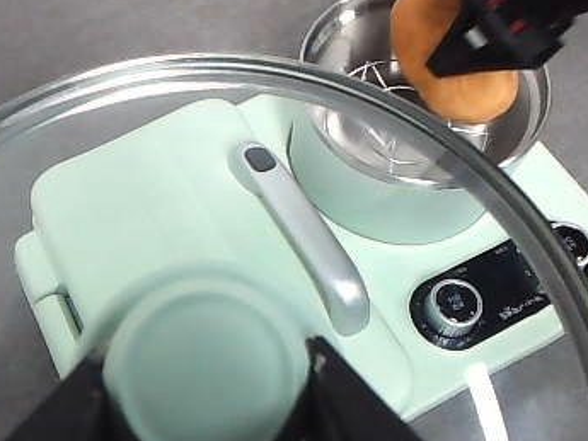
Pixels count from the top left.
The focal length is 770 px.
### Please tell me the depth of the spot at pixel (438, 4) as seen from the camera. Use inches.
17.8 in

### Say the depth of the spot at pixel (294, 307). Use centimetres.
12.1 cm

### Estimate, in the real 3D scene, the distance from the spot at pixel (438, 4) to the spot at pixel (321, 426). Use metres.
0.389 m

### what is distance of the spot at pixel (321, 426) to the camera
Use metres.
0.103 m

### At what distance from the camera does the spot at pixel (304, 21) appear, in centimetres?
69.6 cm

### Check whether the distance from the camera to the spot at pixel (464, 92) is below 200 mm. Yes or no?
no

